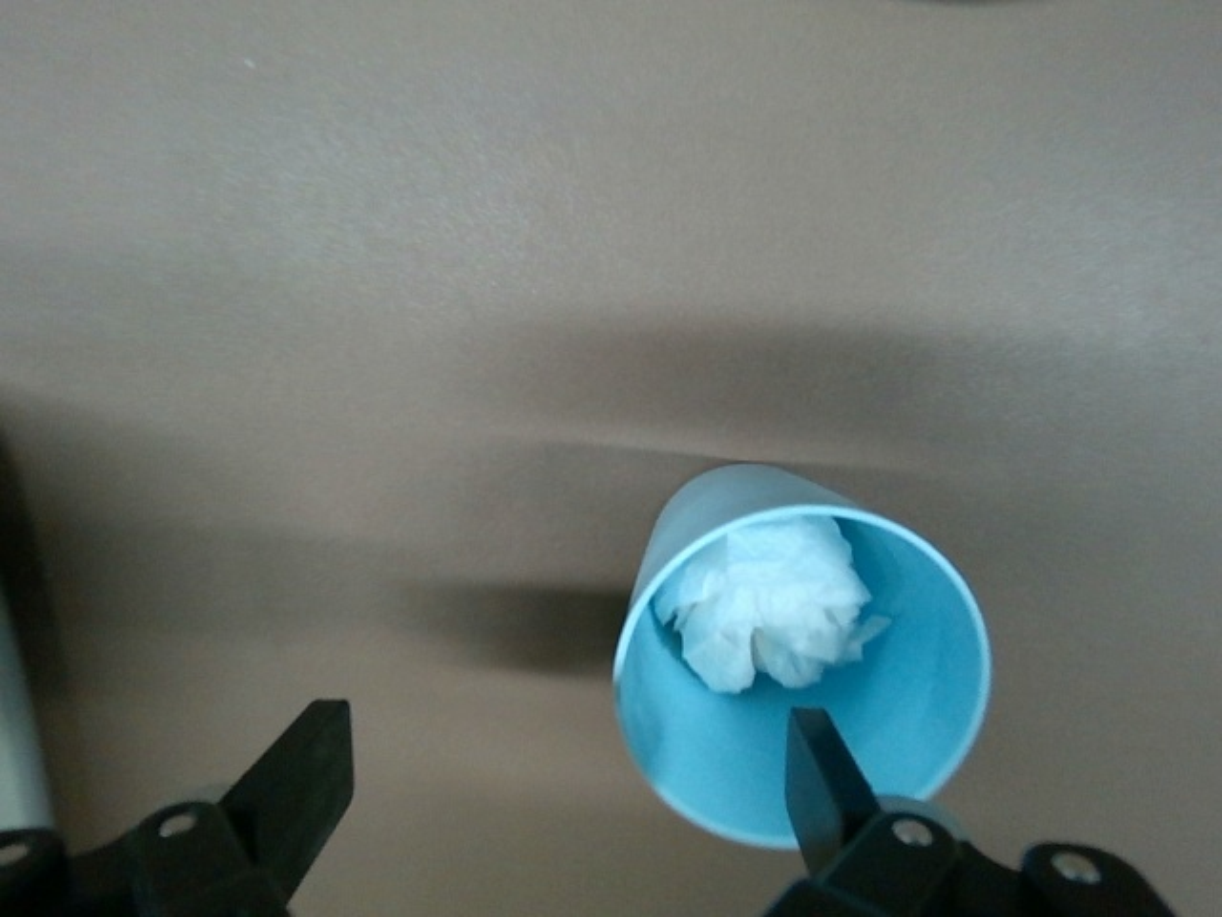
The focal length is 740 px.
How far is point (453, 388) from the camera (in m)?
0.22
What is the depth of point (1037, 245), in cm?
20.7
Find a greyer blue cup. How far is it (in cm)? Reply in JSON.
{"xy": [905, 707], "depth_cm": 17.5}
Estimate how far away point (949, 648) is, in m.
0.17
